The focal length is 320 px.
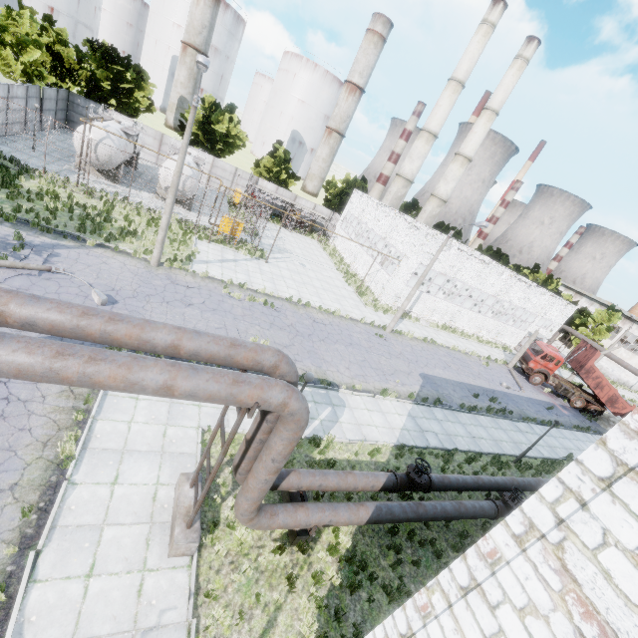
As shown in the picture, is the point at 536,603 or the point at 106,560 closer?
the point at 536,603

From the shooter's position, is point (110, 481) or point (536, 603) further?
point (110, 481)

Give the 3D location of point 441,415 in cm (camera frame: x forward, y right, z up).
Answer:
(1853, 709, -559)

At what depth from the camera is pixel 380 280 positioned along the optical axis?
107 ft

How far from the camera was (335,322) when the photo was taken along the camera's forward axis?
23.1 m

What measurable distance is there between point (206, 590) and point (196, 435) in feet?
13.9

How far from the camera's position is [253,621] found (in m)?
7.13

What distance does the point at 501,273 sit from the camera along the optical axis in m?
33.5

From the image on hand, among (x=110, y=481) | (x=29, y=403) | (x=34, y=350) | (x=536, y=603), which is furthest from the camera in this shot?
(x=29, y=403)

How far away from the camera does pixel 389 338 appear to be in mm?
25125

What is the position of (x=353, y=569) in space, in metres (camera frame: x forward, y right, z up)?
(8.89, 0.96, -6.99)

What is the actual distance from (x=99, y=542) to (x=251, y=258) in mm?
21793

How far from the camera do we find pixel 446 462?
14.9 metres

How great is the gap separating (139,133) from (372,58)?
71460 mm

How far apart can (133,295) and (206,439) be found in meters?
8.87

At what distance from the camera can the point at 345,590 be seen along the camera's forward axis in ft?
27.9

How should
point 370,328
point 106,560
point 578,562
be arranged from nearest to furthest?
point 578,562 → point 106,560 → point 370,328

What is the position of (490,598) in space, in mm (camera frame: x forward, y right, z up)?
(3301, 1779, -2893)

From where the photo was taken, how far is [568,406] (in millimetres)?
31094

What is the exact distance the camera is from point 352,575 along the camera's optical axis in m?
8.89

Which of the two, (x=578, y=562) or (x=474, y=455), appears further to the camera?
(x=474, y=455)

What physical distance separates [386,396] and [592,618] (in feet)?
48.0

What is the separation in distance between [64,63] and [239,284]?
3217cm
